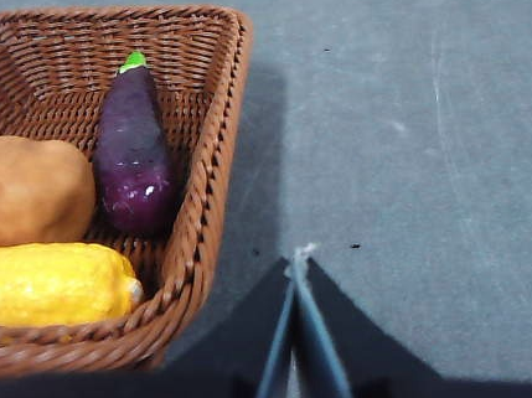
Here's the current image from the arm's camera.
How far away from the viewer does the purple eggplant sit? Approx. 25.8 centimetres
